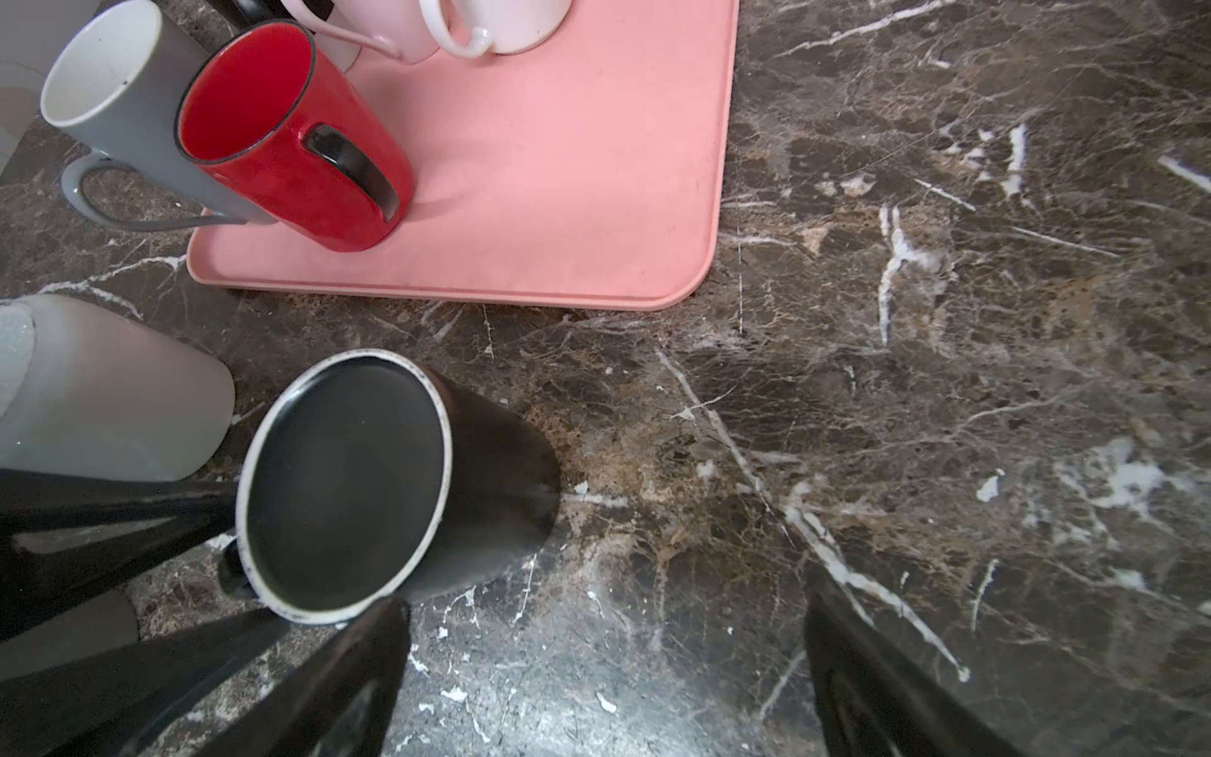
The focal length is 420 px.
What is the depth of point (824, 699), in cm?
8.7
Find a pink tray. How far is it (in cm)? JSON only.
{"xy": [561, 143], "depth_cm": 27.3}
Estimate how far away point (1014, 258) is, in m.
0.195
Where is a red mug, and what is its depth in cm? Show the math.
Position in the image: (334, 156)
Endpoints: (240, 194), (360, 96)
Apparent span = sqrt((360 - 240)**2 + (194 - 96)**2) = 155 px
Physical span ~ 8.1 cm
Distance = focal length * physical span / apparent span = 420 * 8.1 / 155 = 21.9 cm
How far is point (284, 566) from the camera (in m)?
0.131
